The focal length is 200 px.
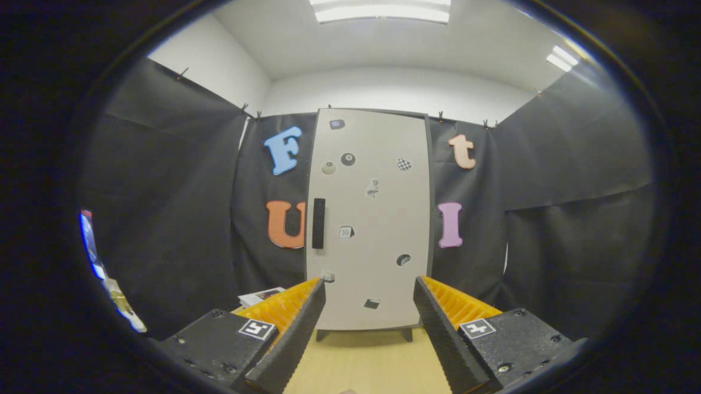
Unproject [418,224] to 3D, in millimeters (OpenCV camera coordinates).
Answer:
(189, 87, 519)

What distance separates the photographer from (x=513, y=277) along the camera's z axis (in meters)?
0.811

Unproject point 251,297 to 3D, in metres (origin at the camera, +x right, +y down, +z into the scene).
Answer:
(-0.453, 0.497, 0.680)

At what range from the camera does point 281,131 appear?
122.5 cm

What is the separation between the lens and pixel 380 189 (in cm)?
53.0

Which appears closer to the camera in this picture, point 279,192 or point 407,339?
point 407,339

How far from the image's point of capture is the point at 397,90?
138.4 centimetres

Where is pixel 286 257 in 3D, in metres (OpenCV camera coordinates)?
(-0.380, 0.399, 1.060)

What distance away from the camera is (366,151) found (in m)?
0.548

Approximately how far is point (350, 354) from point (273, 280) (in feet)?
2.438

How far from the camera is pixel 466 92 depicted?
51.52 inches

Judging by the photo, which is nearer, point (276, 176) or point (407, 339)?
point (407, 339)

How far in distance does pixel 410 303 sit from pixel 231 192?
1233 mm

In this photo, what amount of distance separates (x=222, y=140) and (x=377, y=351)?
4.927 feet

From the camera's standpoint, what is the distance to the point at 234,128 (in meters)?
1.123

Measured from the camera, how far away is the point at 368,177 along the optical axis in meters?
0.534

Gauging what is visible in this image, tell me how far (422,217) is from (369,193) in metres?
0.169

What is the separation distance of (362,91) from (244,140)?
3.368 ft

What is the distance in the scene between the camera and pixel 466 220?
103.3 centimetres

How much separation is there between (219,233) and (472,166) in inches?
65.52

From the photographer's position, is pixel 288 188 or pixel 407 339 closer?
pixel 407 339
